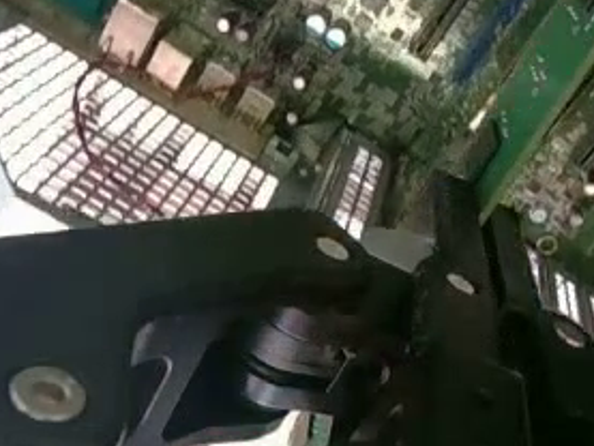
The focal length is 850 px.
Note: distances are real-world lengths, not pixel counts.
As the crow flies, the point at (35, 73) to the point at (432, 144) is 16 centimetres.
In the comparison between the point at (37, 438) and the point at (176, 103), the closer to the camera is the point at (37, 438).
Along the optical axis, the point at (35, 73) is offset behind the point at (219, 219) by 20 centimetres.
Straight-line distance, the point at (219, 219) to the point at (434, 275): 3 centimetres.
The point at (86, 434) sits 8 centimetres from the camera.
In this photo, of the point at (432, 144) and the point at (434, 275), the more distant one is the point at (432, 144).
The 3D distance between the point at (37, 438) and the point at (176, 103) comes to 28 centimetres.
